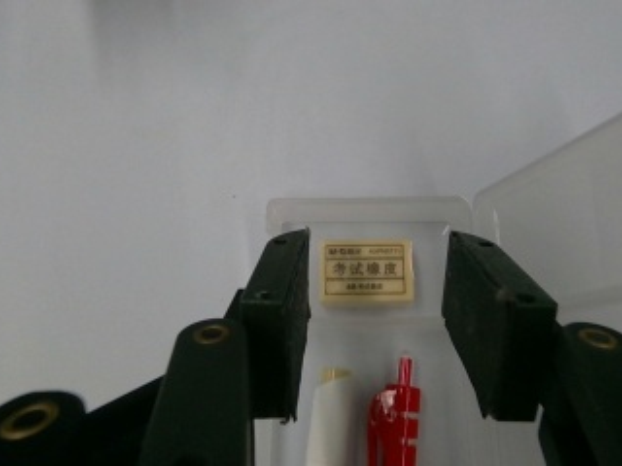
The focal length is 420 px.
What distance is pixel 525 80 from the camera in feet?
0.602

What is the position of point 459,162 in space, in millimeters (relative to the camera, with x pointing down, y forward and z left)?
(-30, 173, -62)

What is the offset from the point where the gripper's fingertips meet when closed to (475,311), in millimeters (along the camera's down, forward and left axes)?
(8, -37, -14)

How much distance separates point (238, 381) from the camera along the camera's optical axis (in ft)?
0.195

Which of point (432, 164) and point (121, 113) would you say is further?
point (121, 113)

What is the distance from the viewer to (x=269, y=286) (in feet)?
0.253

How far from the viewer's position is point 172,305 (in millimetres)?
164

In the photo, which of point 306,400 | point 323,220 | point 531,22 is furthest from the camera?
point 531,22

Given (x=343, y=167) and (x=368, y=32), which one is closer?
(x=343, y=167)

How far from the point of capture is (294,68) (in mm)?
196

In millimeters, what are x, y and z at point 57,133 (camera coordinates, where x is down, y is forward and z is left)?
(-45, 195, 113)

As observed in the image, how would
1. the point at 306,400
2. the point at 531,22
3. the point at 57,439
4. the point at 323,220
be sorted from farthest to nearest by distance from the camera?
1. the point at 531,22
2. the point at 323,220
3. the point at 306,400
4. the point at 57,439

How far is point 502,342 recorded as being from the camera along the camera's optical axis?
6.4cm

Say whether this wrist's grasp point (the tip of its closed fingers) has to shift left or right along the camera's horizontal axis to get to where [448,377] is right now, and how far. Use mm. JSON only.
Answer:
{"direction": "right", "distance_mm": 33}

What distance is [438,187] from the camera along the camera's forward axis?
17.0 centimetres

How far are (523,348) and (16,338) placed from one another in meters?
0.178

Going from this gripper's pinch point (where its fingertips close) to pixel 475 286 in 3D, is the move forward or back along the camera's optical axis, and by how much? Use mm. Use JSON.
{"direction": "back", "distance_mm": 36}

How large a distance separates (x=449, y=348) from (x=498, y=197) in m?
0.062

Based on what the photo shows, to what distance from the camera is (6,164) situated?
191 mm

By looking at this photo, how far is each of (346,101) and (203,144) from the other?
0.066 metres

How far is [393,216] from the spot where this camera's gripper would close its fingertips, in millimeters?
60

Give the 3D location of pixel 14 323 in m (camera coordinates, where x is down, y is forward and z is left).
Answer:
(0.035, 0.167, 0.113)

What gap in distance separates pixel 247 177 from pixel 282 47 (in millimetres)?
69

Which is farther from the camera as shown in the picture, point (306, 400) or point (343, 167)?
point (343, 167)

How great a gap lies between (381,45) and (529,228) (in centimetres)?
11.1

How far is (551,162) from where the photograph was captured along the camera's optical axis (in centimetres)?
13.9

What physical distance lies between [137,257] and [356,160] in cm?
9.7
